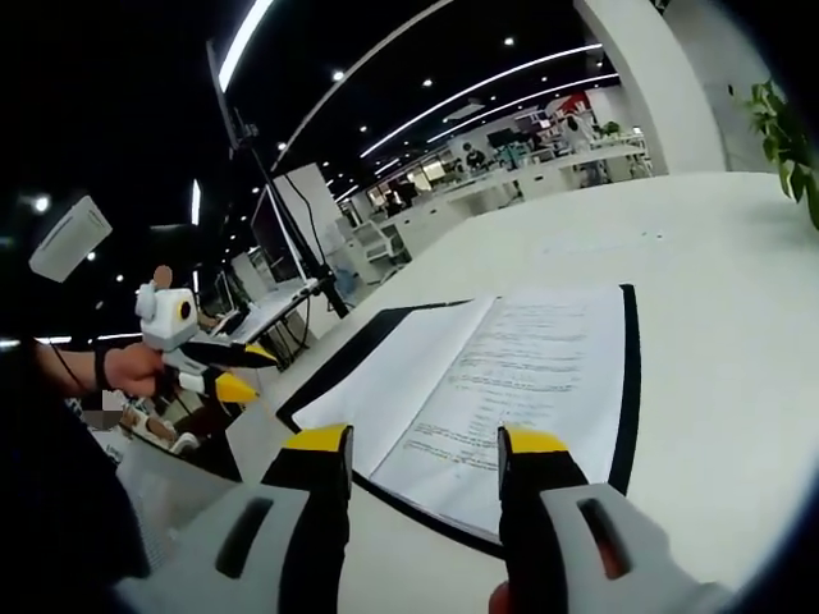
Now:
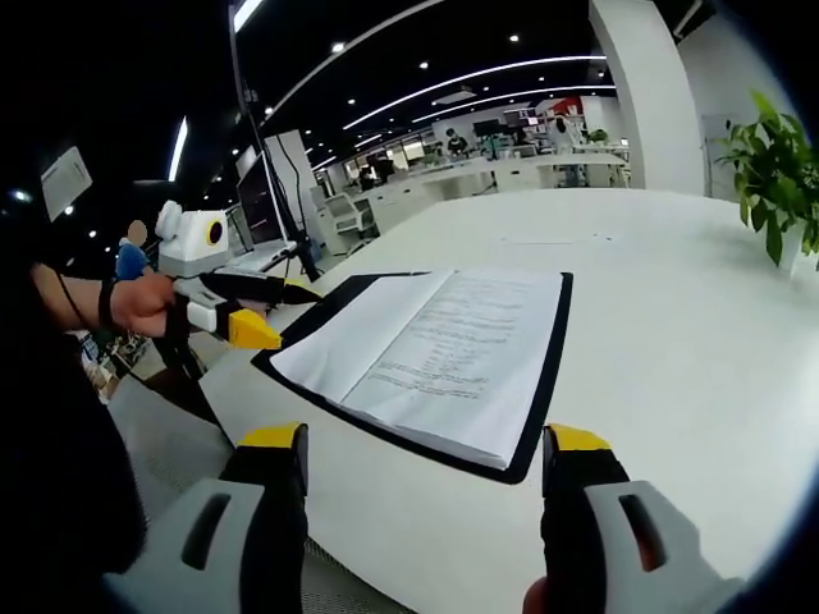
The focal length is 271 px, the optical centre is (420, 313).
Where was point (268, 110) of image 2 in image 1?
[281, 146]
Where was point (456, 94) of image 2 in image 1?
[465, 107]
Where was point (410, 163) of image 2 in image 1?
[432, 183]
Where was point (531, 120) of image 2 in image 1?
[543, 123]
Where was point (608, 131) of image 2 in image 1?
[619, 121]
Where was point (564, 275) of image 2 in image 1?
[624, 288]
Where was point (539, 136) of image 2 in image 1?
[553, 138]
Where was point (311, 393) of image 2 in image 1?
hidden
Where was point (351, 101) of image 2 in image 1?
[362, 129]
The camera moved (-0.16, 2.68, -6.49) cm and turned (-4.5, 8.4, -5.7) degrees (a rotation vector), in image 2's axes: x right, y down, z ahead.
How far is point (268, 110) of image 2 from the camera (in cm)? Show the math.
In image 1: (281, 146)
Lens distortion: too large to triangulate
Depth by eye ≈ 261.7 cm
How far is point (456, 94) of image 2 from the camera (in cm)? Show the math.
In image 1: (465, 107)
Lens distortion: too large to triangulate
Depth by eye ≈ 446.9 cm
